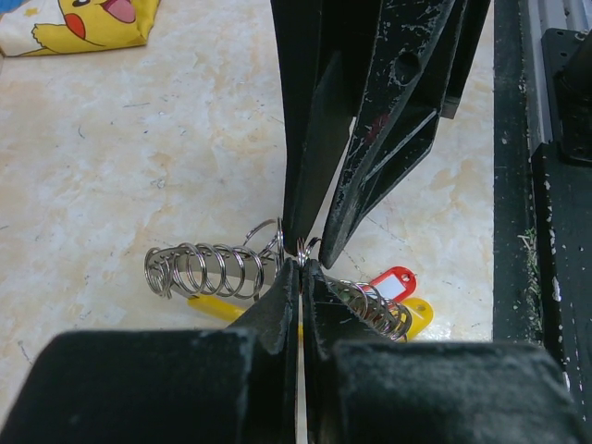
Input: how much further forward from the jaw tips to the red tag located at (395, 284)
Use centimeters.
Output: 4.5 cm
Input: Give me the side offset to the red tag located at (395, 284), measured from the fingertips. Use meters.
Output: Right: 0.063 m
